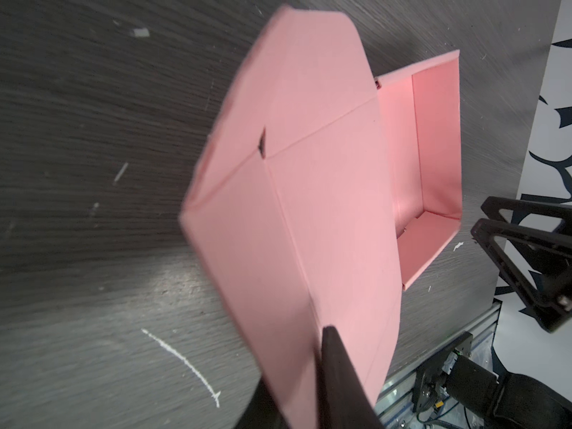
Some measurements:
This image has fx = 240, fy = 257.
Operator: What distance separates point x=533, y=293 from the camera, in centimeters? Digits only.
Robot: 16.2
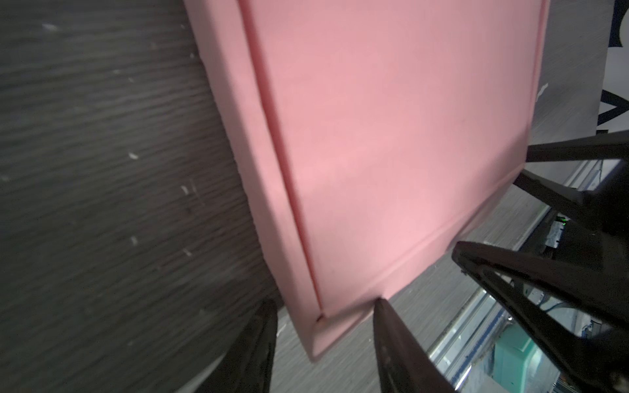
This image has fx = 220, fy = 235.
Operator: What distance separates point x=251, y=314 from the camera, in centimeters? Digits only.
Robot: 9.9
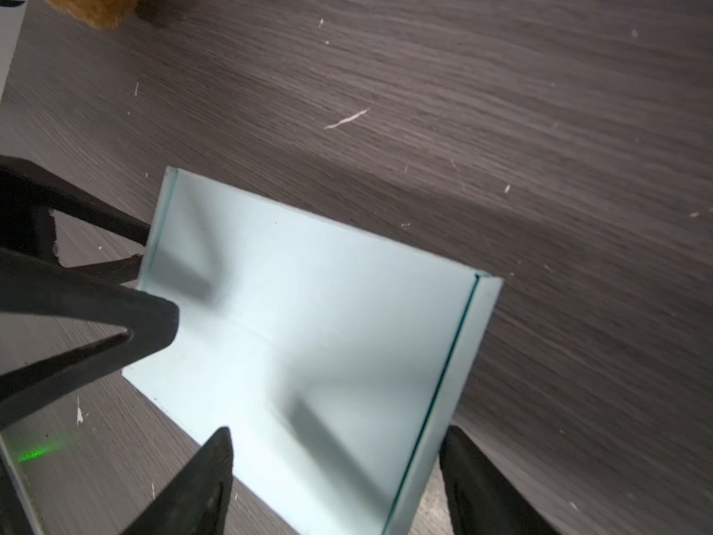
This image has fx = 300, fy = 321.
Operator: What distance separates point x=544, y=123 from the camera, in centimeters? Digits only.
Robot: 12.3
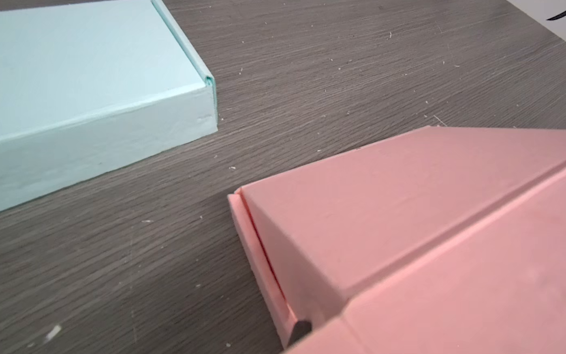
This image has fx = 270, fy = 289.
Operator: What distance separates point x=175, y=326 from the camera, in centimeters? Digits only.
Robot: 14.5
